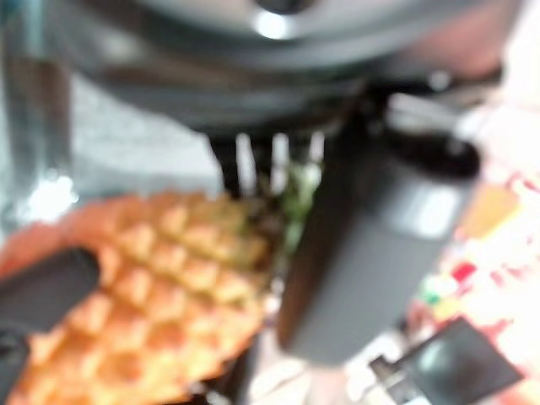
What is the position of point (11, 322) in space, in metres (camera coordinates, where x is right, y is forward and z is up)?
(-0.079, 0.073, -0.032)

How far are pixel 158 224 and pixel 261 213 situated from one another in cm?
5.0

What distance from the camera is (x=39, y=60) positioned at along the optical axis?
12.0 centimetres

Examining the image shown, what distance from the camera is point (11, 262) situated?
101 millimetres

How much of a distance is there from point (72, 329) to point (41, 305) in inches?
0.71

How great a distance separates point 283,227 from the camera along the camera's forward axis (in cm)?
13.5

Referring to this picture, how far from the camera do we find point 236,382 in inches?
5.42

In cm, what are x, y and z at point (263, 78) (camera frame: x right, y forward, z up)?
(-0.3, 4.8, 2.5)

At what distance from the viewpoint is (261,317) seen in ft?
0.416

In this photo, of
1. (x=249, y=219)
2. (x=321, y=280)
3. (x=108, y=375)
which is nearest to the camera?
(x=321, y=280)

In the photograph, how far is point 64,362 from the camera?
3.52 inches

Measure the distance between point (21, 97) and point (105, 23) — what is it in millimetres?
139

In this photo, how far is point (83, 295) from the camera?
0.091 m

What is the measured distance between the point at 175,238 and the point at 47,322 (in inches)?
1.90

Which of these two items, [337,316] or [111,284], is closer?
[337,316]

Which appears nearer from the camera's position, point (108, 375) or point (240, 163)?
point (108, 375)

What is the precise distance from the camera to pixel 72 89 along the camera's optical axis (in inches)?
5.41

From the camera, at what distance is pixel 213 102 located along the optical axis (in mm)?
56

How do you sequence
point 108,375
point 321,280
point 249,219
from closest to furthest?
point 321,280, point 108,375, point 249,219

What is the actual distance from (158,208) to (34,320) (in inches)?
2.20

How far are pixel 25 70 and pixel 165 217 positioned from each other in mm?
100

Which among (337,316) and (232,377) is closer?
(337,316)

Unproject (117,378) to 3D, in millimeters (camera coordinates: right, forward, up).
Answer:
(-60, 94, -61)
